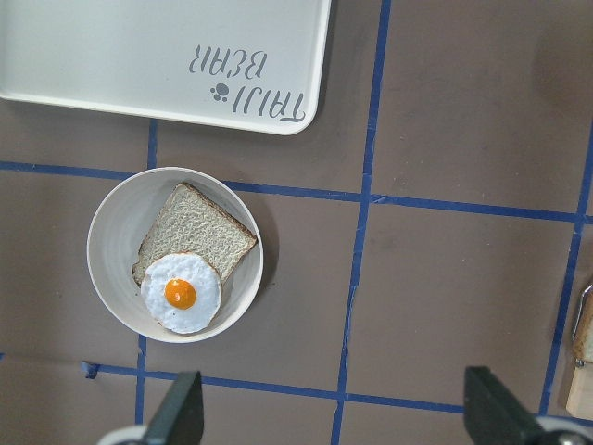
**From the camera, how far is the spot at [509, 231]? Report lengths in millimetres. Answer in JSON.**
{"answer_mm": 478}

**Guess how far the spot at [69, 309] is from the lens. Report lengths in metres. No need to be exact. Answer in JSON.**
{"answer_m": 0.52}

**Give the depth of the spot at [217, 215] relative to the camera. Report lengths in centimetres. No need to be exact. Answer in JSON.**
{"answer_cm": 47}

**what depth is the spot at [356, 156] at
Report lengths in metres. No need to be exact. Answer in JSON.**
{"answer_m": 0.48}

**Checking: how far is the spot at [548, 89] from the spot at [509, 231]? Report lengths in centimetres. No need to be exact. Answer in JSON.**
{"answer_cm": 16}

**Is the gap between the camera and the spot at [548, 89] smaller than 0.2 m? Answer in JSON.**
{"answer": false}

